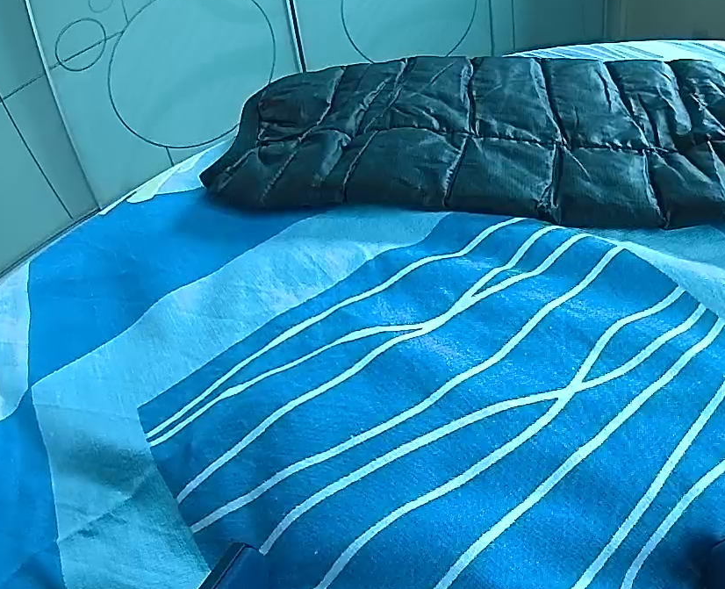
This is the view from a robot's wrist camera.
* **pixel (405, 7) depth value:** 66.4 in
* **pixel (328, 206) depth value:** 8.4 in
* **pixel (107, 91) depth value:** 56.5 in
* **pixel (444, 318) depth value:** 5.8 in
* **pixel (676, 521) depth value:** 3.4 in
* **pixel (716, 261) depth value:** 5.7 in
